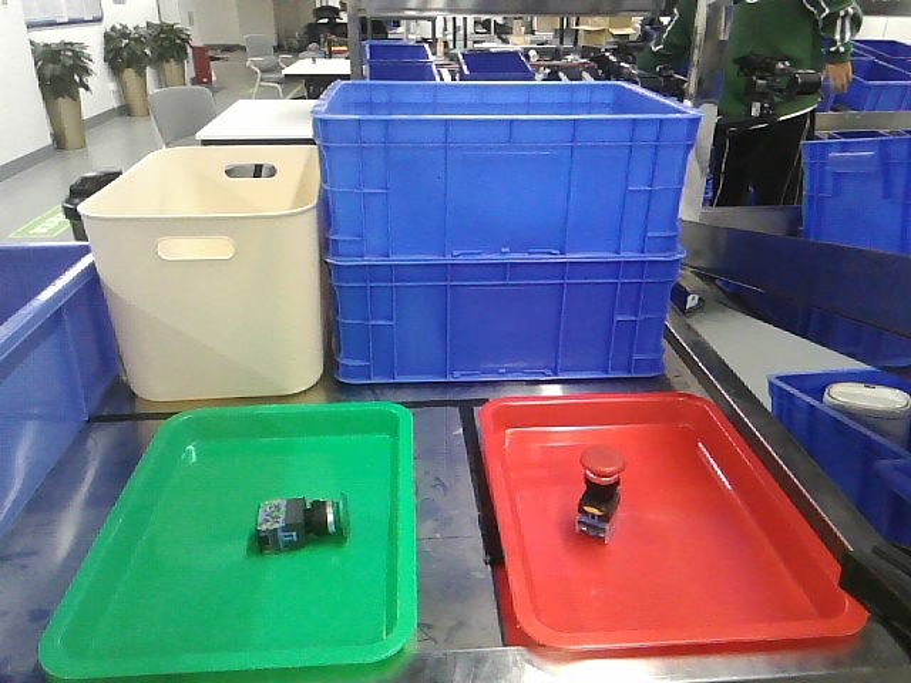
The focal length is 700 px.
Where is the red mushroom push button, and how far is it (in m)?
(602, 466), 0.596 m
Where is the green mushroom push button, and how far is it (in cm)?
(281, 522), 60.6 cm
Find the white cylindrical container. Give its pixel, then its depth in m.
(884, 409), 1.144 m
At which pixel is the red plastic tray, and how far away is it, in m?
(701, 547), 0.618 m
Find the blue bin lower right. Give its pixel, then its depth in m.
(860, 466), 1.011 m
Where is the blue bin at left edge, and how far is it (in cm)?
(61, 370), 73.0 cm
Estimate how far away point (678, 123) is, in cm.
76.7
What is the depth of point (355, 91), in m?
1.009
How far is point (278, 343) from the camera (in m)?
0.801
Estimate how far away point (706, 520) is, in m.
0.653
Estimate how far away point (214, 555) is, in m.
0.612
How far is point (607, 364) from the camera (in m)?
0.870
